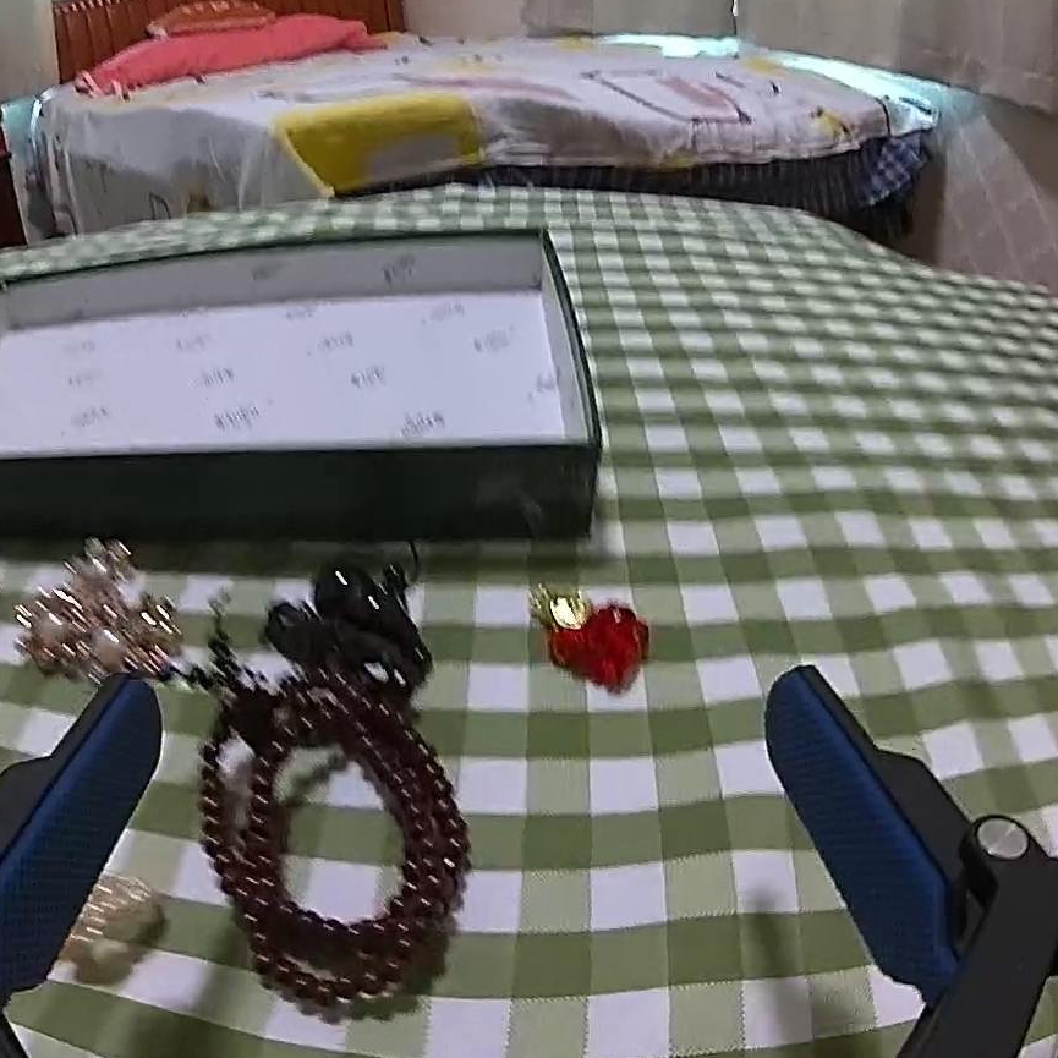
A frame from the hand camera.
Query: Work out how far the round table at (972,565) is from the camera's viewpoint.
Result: 19.9 centimetres.
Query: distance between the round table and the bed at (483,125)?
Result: 67.5 centimetres.
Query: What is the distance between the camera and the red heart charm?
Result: 17.9 centimetres.
